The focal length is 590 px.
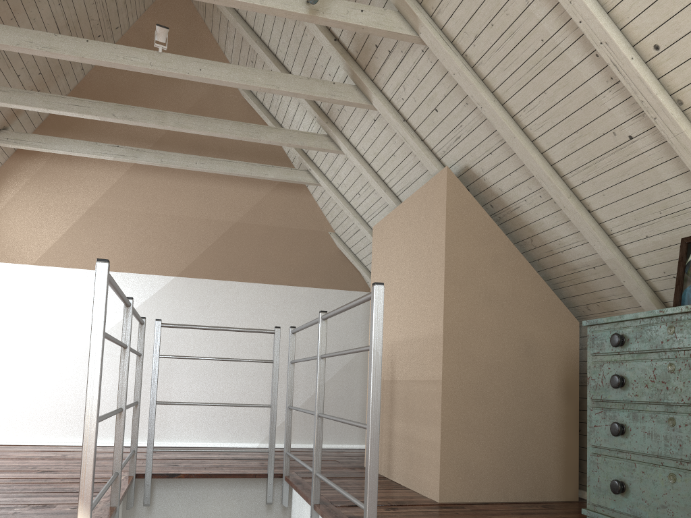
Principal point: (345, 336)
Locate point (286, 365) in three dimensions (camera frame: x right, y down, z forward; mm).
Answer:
(-472, 238, 4741)

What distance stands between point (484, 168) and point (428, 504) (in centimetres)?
152

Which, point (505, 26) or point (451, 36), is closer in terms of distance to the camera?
point (505, 26)

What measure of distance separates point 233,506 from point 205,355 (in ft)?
4.60

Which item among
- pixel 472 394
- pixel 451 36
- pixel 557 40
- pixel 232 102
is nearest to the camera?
pixel 557 40

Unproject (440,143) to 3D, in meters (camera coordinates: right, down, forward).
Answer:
(0.45, -0.91, 2.79)

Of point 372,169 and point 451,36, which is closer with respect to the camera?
point 451,36

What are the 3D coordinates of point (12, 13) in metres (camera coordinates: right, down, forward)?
(-1.59, -1.54, 2.84)

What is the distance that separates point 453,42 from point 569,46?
0.51m

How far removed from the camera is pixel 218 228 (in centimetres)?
443

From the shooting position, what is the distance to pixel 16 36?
8.22ft

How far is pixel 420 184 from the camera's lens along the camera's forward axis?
3.19 metres

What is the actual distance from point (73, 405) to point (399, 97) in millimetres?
3160

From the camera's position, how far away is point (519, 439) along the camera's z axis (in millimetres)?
2757

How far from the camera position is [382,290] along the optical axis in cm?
184

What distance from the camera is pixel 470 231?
9.09 feet

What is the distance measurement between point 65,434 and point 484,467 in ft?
10.2

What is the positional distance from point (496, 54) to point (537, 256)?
103 centimetres

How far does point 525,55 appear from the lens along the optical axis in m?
2.07

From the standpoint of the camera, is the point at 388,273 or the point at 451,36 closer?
the point at 451,36

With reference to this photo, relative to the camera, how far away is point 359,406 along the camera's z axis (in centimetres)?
487

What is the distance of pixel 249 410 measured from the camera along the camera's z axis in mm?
4642

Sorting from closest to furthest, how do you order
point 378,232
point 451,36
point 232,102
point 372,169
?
point 451,36, point 372,169, point 378,232, point 232,102
